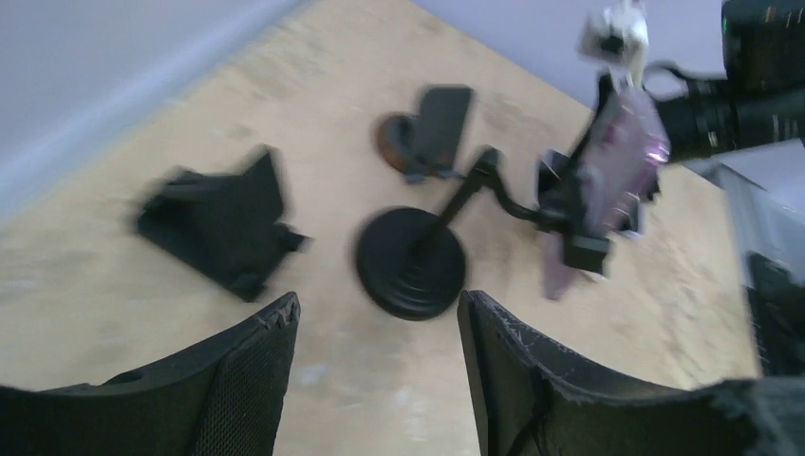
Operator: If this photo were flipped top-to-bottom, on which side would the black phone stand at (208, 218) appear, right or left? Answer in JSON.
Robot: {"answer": "left"}
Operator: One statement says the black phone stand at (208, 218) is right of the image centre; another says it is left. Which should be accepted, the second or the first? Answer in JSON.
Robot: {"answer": "the second"}
